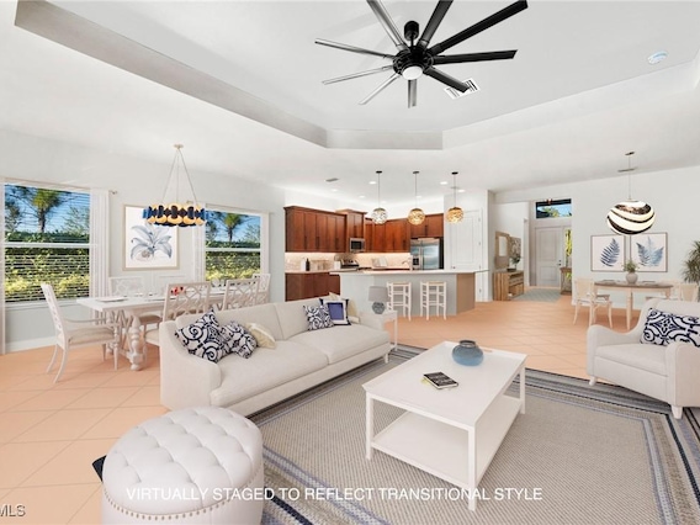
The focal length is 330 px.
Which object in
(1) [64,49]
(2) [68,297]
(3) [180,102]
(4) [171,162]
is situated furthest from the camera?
(4) [171,162]

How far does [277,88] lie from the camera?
374 cm

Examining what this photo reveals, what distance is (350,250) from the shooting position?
9.66m

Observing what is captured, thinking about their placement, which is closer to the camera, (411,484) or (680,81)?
(411,484)

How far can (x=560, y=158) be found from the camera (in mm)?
5913

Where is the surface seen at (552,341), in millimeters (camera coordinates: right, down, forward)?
(2870, 1133, 4910)

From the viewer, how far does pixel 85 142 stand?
182 inches

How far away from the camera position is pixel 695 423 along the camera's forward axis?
256 cm

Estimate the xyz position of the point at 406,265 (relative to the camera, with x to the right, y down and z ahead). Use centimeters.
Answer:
(171, 10, 1046)

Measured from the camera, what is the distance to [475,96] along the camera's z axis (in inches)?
162

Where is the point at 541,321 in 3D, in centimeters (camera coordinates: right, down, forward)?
(357, 110, 645)

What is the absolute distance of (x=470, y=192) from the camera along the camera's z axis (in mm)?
8889

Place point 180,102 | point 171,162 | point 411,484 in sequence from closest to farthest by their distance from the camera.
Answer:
1. point 411,484
2. point 180,102
3. point 171,162

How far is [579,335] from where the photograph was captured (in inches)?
208

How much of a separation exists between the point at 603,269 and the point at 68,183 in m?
10.5

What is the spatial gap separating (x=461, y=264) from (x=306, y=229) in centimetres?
427

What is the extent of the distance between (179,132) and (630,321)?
7.99m

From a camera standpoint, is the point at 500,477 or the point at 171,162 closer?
the point at 500,477

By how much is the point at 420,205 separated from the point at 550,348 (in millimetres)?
6360

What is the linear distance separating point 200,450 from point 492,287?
29.2 ft

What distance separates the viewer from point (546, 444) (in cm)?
225

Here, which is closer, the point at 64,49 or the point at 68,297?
the point at 64,49

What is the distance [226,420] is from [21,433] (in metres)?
1.87
